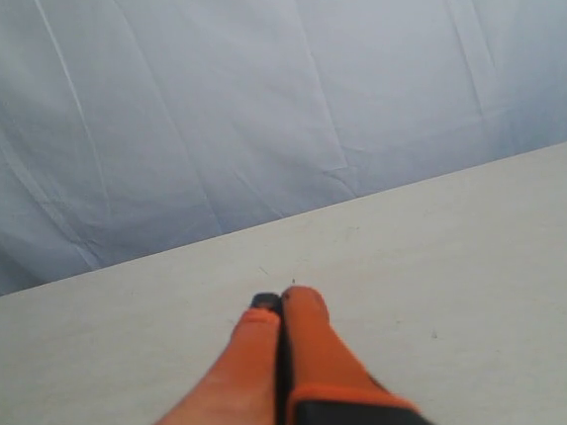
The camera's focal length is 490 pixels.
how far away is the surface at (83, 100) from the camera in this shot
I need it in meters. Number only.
0.709

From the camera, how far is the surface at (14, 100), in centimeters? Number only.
70.4

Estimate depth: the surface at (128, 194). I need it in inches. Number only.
30.8

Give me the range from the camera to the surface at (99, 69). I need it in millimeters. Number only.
690

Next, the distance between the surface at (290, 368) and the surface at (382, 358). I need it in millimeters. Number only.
344

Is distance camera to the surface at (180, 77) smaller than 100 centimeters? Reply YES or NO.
YES

